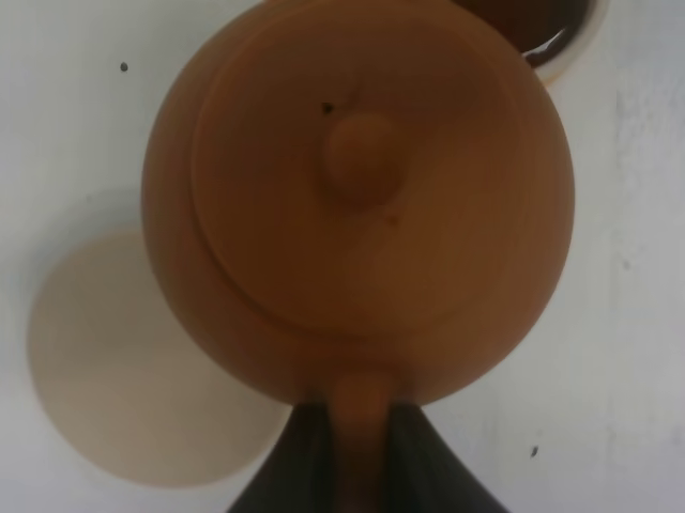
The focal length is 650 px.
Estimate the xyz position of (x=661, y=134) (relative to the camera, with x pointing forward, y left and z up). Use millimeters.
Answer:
(210, -103, 38)

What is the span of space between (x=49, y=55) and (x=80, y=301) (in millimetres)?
87

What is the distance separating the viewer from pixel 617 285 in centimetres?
22.2

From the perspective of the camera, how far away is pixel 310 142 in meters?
0.132

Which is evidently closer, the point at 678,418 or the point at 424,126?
the point at 424,126

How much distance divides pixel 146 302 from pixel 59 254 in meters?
0.038

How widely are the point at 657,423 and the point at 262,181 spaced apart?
18.6 centimetres

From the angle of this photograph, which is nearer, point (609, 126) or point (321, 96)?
point (321, 96)

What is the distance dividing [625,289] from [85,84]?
0.642ft

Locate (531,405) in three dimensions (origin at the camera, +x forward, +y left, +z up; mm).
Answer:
(240, -70, -55)

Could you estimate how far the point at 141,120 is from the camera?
0.222 meters

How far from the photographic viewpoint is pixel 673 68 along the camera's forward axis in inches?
8.04

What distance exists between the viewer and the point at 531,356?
0.234 meters

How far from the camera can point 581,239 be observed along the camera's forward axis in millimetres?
218

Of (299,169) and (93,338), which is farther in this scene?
(93,338)

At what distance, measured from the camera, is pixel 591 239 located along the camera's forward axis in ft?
0.716

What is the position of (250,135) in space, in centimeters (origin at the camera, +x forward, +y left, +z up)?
(13.2, 1.8, 2.4)

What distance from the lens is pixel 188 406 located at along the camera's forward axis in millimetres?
248

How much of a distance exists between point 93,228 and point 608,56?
0.183m

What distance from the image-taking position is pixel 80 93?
22.3 cm
